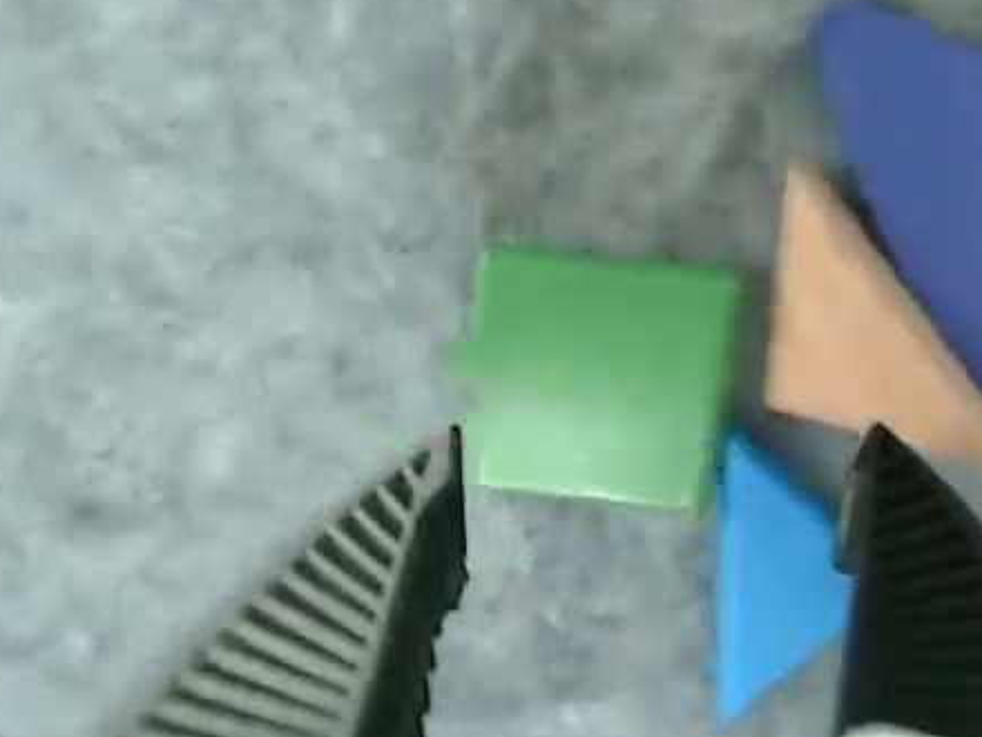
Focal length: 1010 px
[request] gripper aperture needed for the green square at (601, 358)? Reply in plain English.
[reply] About 0.034 m, judging by the image.
